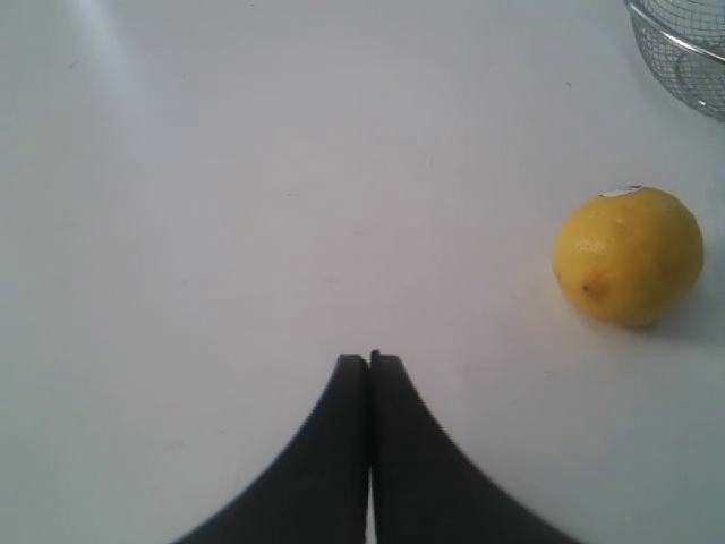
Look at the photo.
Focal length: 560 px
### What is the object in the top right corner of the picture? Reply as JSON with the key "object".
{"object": "wire mesh basket or strainer"}

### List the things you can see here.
Yellow fruit, metal mesh container, dark gripper fingers, pale surface

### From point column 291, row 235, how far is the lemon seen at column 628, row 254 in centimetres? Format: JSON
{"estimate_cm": 16.3}

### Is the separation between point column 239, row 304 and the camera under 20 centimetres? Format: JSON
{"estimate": false}

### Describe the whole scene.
A pale, mostly empty surface fills the view, with a round yellow fruit resting on the right side. Part of a metal mesh container shows in the upper right corner. The dark gripper fingers reach in from the bottom edge and aren't holding anything visible.

